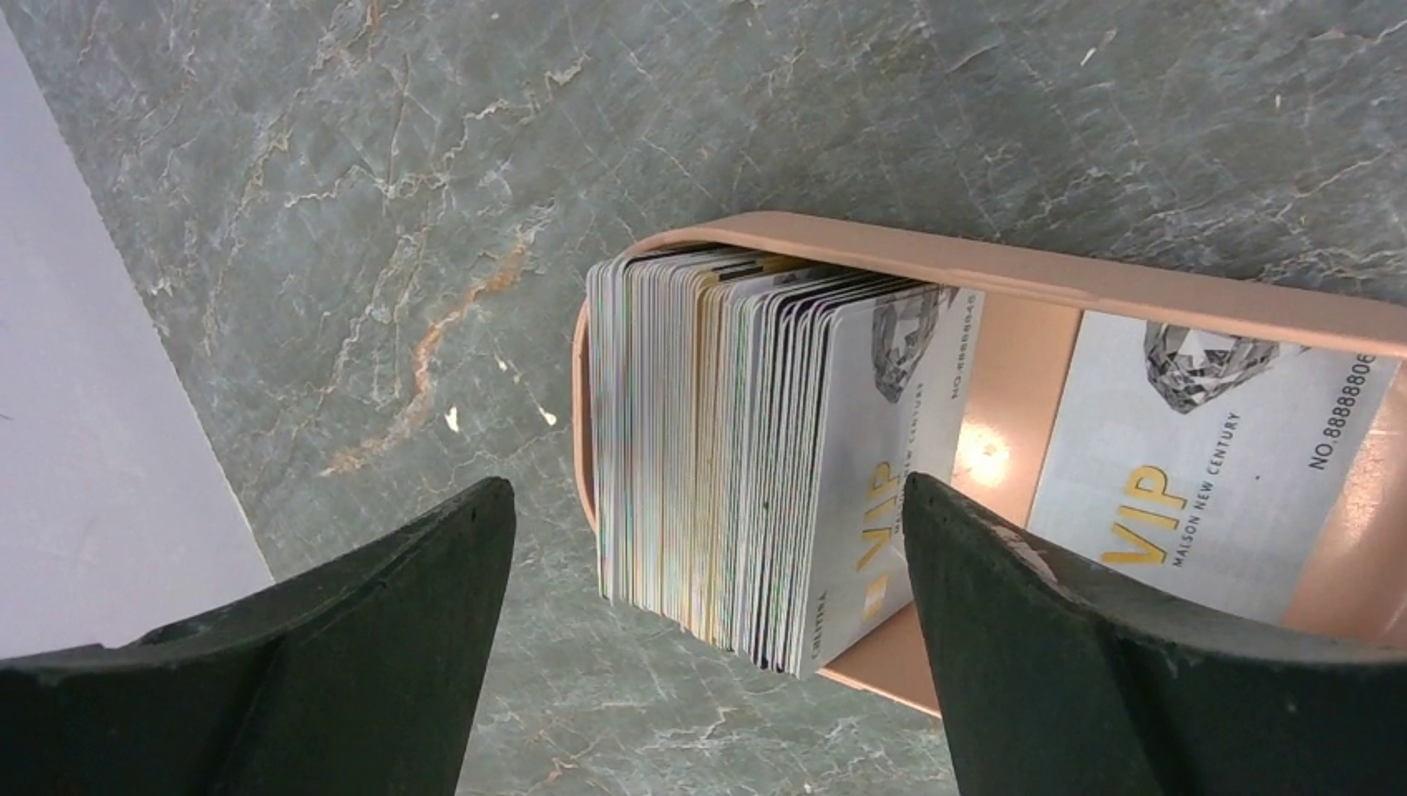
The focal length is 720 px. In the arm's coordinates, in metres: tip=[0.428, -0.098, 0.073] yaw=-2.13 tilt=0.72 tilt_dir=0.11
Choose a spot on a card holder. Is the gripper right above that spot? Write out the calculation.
Card holder: pixel (1042, 286)
Spot straight below the gripper: (708, 487)
Gap right in the image ≈ 0.057 m
Gap up in the image ≈ 0.045 m
Image right, in the arm's axes = (cos(yaw), sin(yaw)) = (cos(-2.13), sin(-2.13)) = (-0.531, -0.848)
Image up, in the arm's axes = (-sin(yaw), cos(yaw)) = (0.848, -0.531)
Move = gap right × image right + gap up × image up = 0.057 × (-0.531, -0.848) + 0.045 × (0.848, -0.531) = (0.008, -0.072) m
Target = tip + move = (0.428, -0.098) + (0.008, -0.072) = (0.436, -0.170) m
Distance to move = √(0.008² + (-0.072)²) = 0.072 m
Lined up (within 0.02 m)? 0.072 ≥ 0.02, so no
